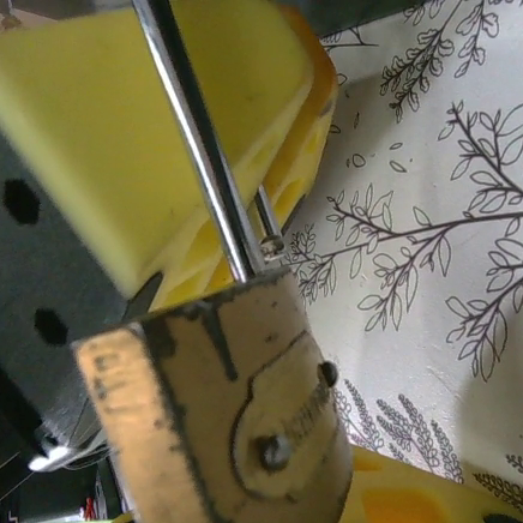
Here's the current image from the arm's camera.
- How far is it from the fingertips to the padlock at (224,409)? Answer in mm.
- 58 millimetres.
